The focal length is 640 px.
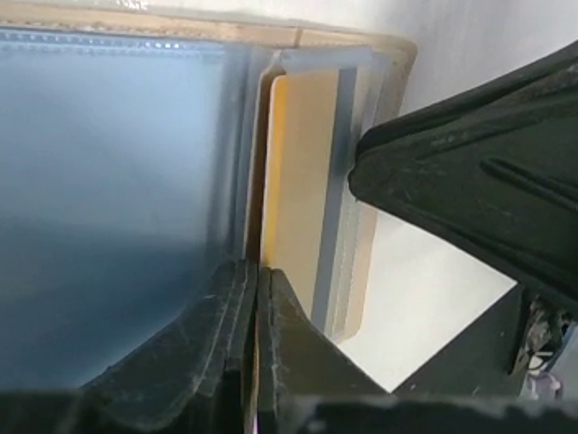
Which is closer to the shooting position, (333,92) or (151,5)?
(151,5)

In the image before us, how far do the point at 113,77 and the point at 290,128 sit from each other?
0.171 ft

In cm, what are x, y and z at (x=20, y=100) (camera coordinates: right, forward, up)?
(-4.8, 11.3, 2.1)

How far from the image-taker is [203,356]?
89 millimetres

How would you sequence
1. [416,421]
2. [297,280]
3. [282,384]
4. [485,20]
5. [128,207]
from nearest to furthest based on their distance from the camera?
[416,421] < [282,384] < [128,207] < [297,280] < [485,20]

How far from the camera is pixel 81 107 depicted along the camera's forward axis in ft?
0.400

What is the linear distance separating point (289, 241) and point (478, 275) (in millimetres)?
180

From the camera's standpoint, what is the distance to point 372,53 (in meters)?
0.185

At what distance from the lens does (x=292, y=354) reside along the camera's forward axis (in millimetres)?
90

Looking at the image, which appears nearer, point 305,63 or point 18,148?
point 18,148

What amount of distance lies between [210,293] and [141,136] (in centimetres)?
3.9

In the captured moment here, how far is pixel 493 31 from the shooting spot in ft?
0.779

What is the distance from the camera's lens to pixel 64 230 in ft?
0.422

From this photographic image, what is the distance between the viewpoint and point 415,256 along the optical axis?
0.869 feet

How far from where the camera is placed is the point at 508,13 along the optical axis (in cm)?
24.1

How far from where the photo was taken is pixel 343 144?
7.32 inches

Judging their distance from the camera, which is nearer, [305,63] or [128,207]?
[128,207]

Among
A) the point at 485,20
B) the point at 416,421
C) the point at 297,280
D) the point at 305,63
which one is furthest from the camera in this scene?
the point at 485,20

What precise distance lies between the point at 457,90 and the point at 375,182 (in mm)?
80

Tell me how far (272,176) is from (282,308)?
0.058 meters

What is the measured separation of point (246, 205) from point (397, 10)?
0.248 ft

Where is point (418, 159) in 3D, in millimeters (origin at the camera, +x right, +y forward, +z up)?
(34, 169, 15)

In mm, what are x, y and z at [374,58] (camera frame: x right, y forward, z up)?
(25, 187, 46)
